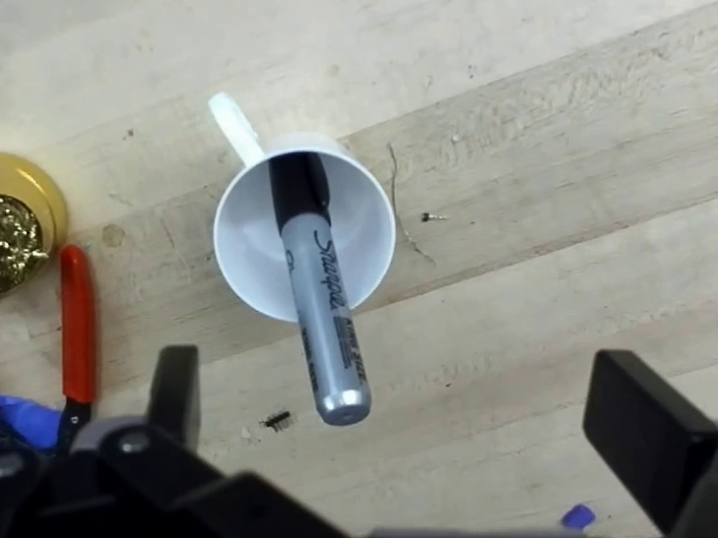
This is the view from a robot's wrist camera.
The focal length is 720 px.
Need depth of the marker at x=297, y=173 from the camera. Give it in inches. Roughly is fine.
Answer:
That's 12 inches.
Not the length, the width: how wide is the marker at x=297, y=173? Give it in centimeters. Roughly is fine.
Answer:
The marker at x=297, y=173: about 2 centimeters.
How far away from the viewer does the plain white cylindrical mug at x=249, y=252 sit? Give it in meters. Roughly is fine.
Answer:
0.32 meters or so.
